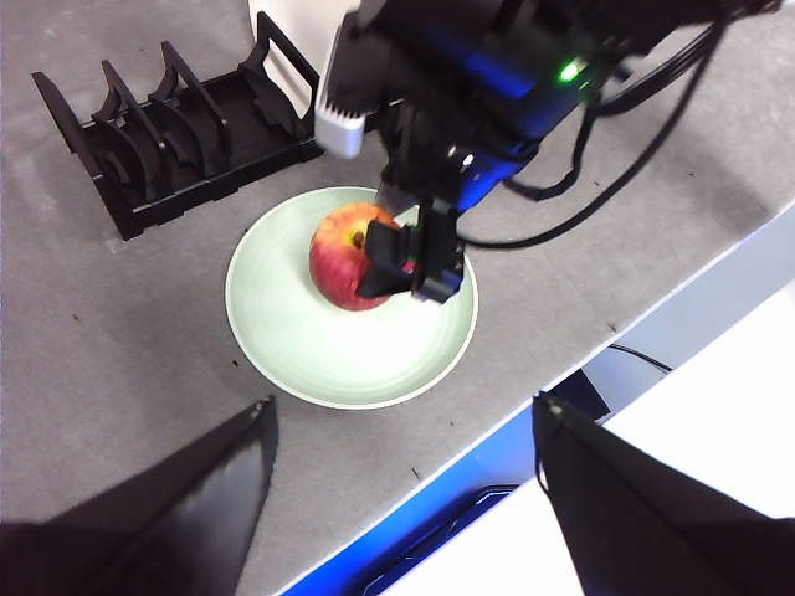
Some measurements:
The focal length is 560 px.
In which lateral direction, left or right, does the plate at [322, 360] sit relative to the gripper? Use a full sentence.
With respect to the fingers, the plate at [322, 360] is located on the left.
What's the approach distance from the fingertips to the plate at [322, 360] (mm)? Use a full sentence.
The approach depth from the fingertips to the plate at [322, 360] is about 277 millimeters.
Is the apple at [349, 253] positioned to the left or right of the gripper in this frame? Use a full sentence.
Horizontally, the apple at [349, 253] is offset from the gripper to the left.
How far is the apple at [349, 253] in front of your fingers, counting only the direction they point (mm)? Use a full sentence.
The remaining forward travel before the fingers are even with the apple at [349, 253] is 277 millimeters.
